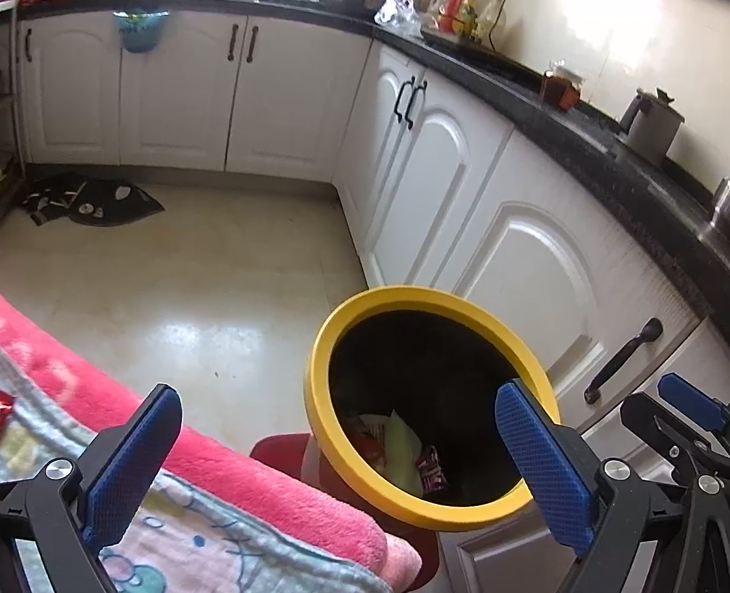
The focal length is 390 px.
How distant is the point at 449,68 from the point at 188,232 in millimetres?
952

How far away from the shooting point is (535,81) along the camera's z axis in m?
0.76

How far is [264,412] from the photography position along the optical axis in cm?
82.9

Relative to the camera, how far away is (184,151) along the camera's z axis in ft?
3.97

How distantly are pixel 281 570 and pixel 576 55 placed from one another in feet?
4.67

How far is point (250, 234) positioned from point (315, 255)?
23.2 centimetres

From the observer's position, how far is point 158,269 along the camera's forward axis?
1.02 m

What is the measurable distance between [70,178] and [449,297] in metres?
1.44

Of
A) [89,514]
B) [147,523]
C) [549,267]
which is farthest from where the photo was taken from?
[549,267]

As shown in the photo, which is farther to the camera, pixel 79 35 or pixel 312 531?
pixel 79 35

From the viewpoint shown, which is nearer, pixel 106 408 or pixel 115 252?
pixel 106 408

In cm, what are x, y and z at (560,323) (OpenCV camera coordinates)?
(24.4, 3.5, 43.9)

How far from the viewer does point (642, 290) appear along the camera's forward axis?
32.5 centimetres

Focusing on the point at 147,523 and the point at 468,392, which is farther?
the point at 468,392

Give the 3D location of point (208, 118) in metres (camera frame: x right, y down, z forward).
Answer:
(-0.528, -0.612, 1.147)

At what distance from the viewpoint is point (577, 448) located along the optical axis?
0.08 m

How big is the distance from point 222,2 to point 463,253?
3.402 feet

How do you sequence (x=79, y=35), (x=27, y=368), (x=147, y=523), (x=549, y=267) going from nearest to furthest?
(x=147, y=523) < (x=27, y=368) < (x=549, y=267) < (x=79, y=35)

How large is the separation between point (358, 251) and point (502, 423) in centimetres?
107.3

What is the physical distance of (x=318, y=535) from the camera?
18.8 cm

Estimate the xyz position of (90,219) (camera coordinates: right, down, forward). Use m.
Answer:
(-0.921, -0.258, 1.049)

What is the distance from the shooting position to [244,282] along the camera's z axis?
110.0 cm

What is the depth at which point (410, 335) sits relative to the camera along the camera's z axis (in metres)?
0.47
